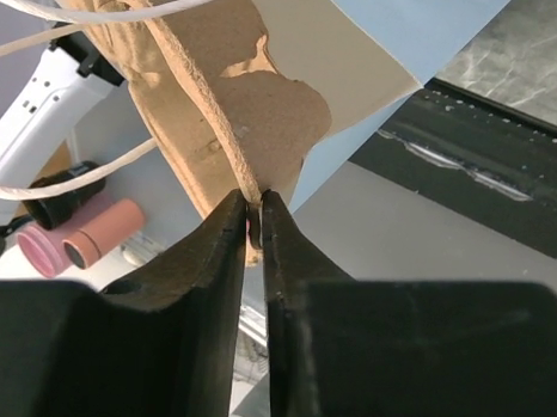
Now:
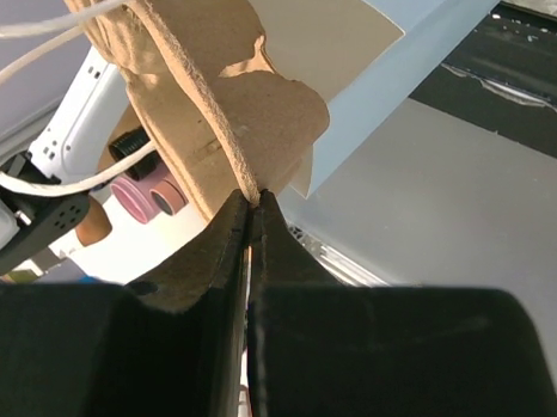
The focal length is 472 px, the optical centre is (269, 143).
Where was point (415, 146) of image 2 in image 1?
[342, 203]
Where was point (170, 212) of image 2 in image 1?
[82, 265]
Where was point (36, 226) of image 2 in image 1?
out of view
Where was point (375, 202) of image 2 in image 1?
hidden
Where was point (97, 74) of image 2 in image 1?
[33, 109]
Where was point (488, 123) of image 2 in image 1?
[409, 183]
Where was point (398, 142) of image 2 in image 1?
[326, 199]
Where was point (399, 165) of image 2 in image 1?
[326, 222]
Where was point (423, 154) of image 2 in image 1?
[349, 211]
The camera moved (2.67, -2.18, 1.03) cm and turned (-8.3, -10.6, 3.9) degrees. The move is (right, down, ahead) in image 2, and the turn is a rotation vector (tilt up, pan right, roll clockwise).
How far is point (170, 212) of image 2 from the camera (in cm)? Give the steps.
Same point in image 1: (82, 265)
Lens distortion: small
Without the rotation = (82, 265) rotated by (8.3, 10.6, -3.9) degrees = (186, 198)
Disparity in x = 186 − 170 = 16 px
Pixels from centre = 186 − 269 = -83 px
Depth = (focal length × move right − pixels from centre × move ahead) ÷ disparity = (472 × 2.67 − (-83) × 1.03) ÷ 16 = (1260.24 − (-85.49)) ÷ 16 = 1345.73 ÷ 16 = 84.1 cm
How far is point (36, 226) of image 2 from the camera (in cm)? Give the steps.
Same point in image 1: out of view, so can't triangulate
Depth ≈ 50.2 cm
